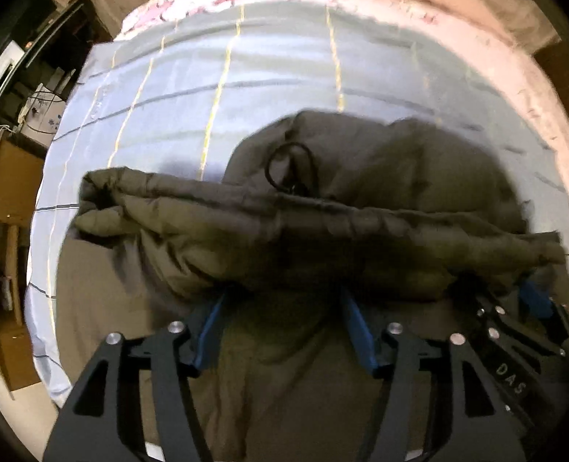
[request] The olive jacket near <357, 221> is how far from the camera?
[reply] 10.1 cm.
[request] Estimate, in the real 3D scene, the distance from the olive jacket near <357, 221> to the blue sheet near <174, 86>.
[reply] 33.2 cm.
[request] Quick one: depth of the blue sheet near <174, 86>?
[reply] 25.9 cm.
[request] In terms of distance from the camera, does pixel <219, 164> exceed pixel <312, 223>? Yes or no?
[reply] Yes.
[request] Determine the additional camera distance of pixel <377, 73> over pixel <213, 215>.
[reply] 15.4 cm.
[request] How far away from the viewer does pixel <206, 129> sit?
[reply] 24.4 cm.
[request] Roughly how far is pixel <185, 98> from pixel <213, 215> in the actual scene?
[reply] 25.8 cm.
